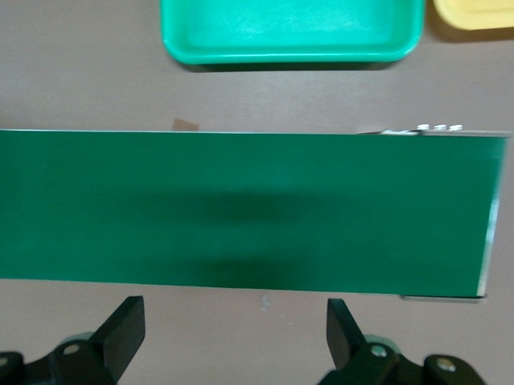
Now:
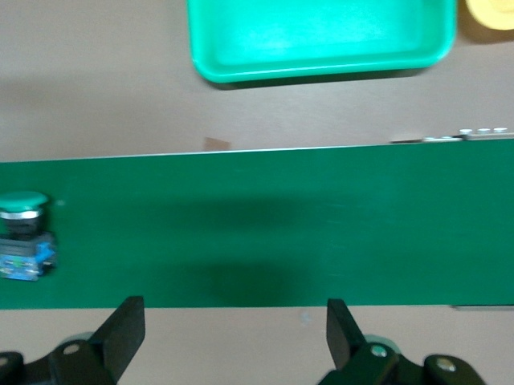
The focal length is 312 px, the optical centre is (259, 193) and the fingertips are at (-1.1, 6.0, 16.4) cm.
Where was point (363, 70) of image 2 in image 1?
[334, 60]
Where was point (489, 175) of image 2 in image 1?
[443, 170]
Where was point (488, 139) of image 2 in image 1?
[443, 135]
